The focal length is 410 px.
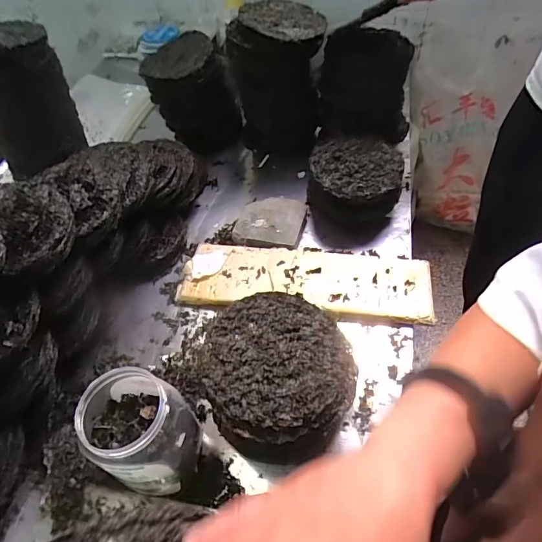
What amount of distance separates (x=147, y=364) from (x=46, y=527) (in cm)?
28.2

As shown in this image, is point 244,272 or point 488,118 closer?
point 244,272

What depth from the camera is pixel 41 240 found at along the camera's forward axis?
0.59 metres

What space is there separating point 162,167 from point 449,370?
73.8 cm

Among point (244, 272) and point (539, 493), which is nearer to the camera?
point (539, 493)

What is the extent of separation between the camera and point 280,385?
0.55m

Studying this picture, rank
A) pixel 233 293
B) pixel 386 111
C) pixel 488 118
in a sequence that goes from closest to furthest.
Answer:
1. pixel 233 293
2. pixel 386 111
3. pixel 488 118

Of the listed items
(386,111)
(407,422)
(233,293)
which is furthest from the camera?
(386,111)

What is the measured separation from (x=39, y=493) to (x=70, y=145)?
2.478 ft

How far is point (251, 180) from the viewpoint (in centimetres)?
105.1

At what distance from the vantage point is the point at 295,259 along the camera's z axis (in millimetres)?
876

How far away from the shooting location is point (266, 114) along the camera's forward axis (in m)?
1.02

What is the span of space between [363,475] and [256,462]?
0.45 m

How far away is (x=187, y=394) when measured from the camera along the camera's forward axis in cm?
72.4

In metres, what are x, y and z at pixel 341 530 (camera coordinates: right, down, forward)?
(0.039, 0.142, 0.223)

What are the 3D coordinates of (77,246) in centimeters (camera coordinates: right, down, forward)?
(-32.9, -4.2, 69.4)

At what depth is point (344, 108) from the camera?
3.474 ft

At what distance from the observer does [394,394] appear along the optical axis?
706 millimetres

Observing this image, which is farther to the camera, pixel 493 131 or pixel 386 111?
pixel 493 131

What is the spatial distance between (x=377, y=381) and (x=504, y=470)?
1.466 ft

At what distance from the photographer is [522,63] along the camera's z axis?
1355 millimetres

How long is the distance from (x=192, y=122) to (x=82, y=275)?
0.56 metres

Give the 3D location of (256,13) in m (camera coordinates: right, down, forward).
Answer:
(-0.029, -0.521, 0.827)
